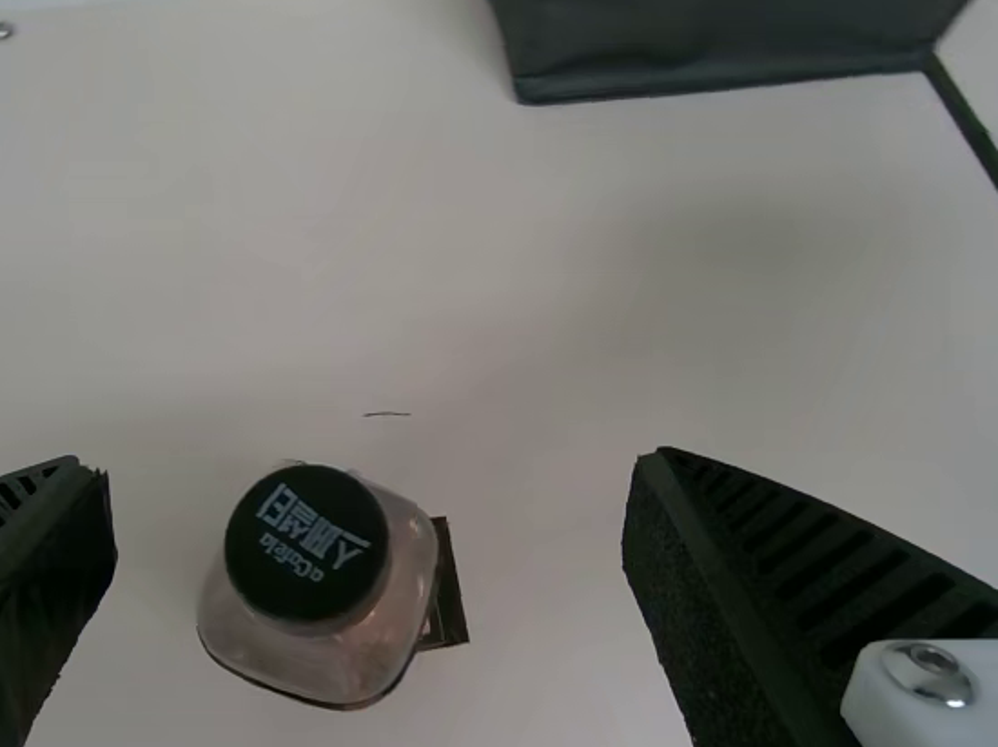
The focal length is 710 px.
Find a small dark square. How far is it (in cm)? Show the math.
Pixel: (447, 597)
Endpoints: (443, 517), (443, 648)
Apparent span = 648 - 517 = 131 px
Real span ≈ 5.9 cm
Depth = focal length · real span / apparent span = 710 · 5.9 / 131 = 32.0 cm
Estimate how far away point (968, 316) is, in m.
0.399
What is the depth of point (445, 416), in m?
0.358
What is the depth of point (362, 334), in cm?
37.4
